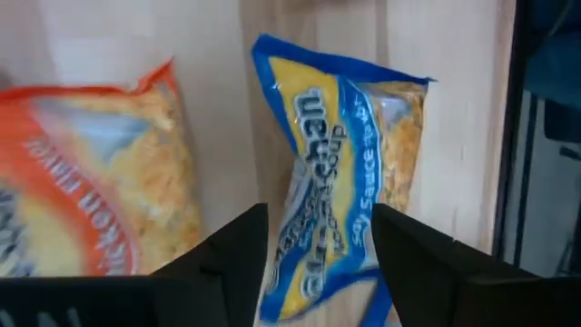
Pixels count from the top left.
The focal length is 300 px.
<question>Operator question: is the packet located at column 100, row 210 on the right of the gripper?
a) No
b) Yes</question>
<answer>a) No</answer>
